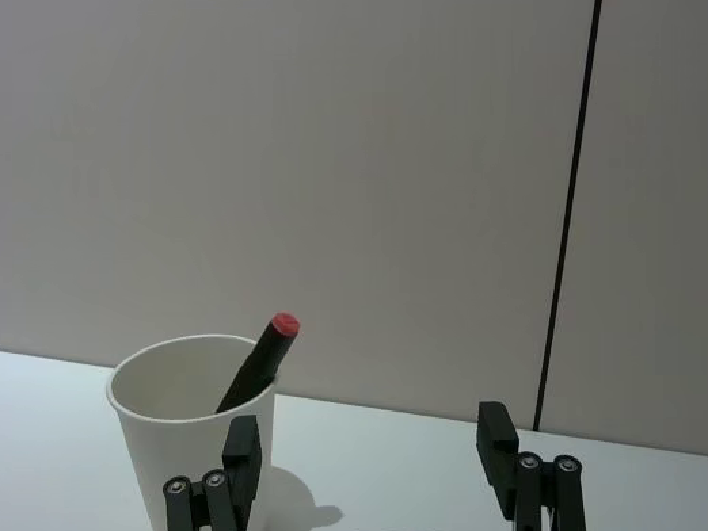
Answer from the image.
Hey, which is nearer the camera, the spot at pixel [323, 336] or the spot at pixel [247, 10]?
the spot at pixel [247, 10]
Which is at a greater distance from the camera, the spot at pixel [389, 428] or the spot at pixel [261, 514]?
the spot at pixel [389, 428]
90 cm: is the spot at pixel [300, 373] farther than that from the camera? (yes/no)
no
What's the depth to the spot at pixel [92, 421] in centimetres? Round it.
about 42 cm
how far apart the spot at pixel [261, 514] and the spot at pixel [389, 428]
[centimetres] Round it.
about 14 cm
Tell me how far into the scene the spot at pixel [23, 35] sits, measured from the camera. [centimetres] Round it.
about 41 cm
